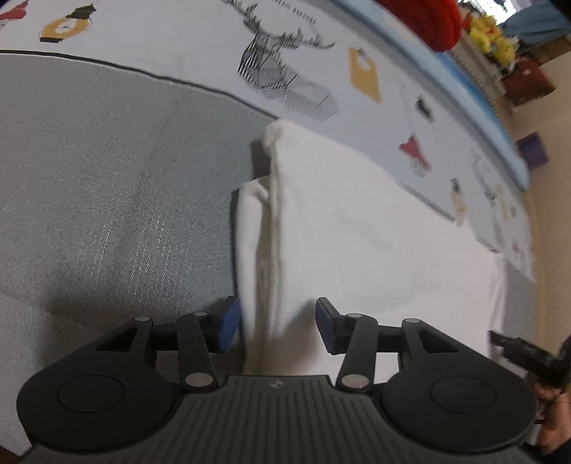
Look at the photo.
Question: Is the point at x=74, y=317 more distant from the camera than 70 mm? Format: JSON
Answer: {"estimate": true}

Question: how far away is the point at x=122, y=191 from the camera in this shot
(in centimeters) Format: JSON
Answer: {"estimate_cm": 15.6}

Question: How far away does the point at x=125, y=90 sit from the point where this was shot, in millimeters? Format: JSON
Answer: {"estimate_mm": 167}

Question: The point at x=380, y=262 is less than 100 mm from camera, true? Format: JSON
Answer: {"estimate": false}

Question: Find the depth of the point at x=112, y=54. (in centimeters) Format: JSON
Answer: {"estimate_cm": 16.3}

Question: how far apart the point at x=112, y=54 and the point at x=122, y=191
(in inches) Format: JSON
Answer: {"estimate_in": 5.7}

